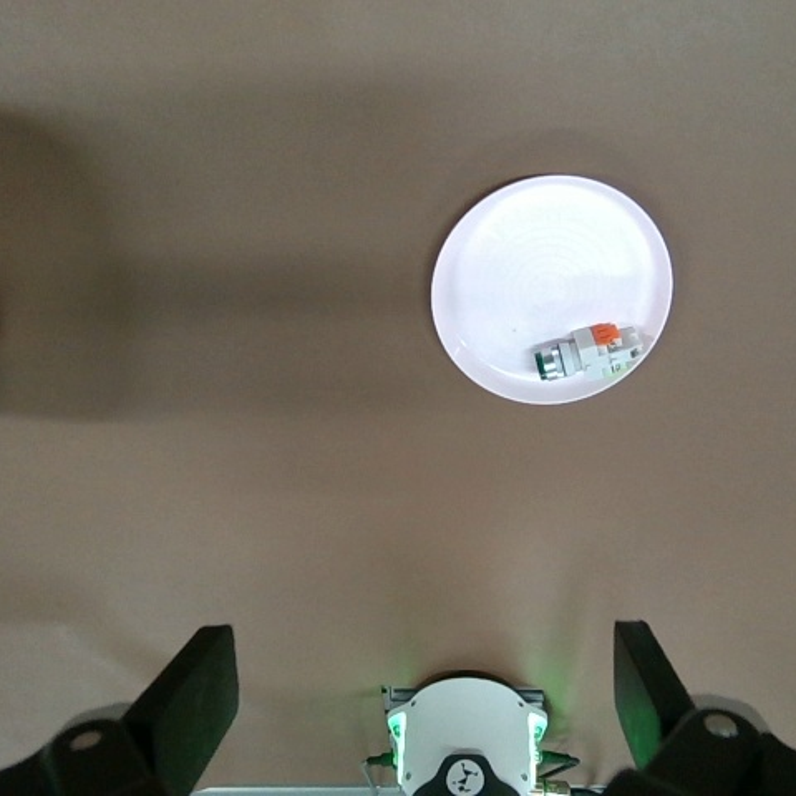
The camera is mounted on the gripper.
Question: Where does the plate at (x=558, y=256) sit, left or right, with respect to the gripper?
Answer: right

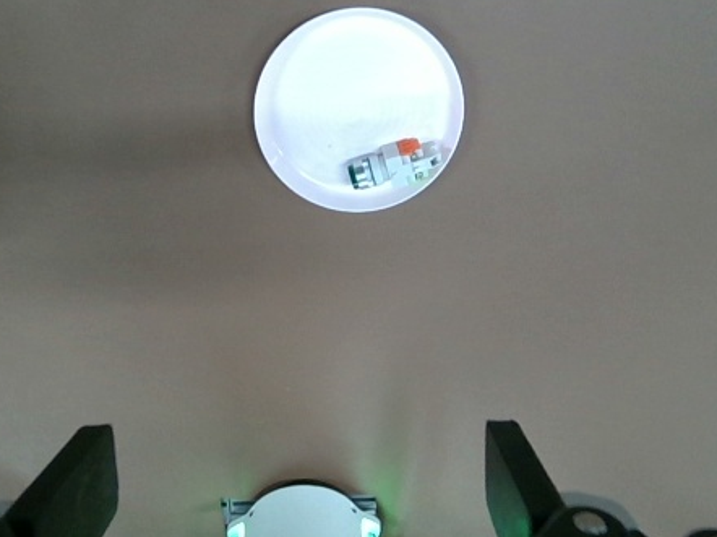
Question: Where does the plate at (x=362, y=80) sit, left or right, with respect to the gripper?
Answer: right

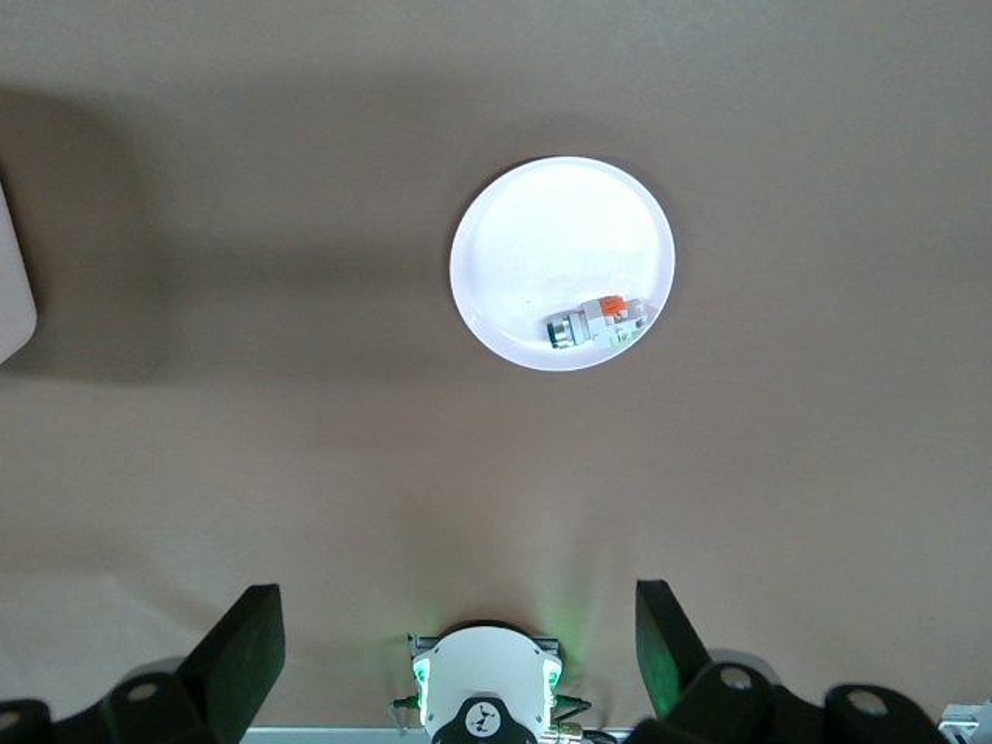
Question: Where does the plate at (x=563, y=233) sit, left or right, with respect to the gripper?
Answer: right

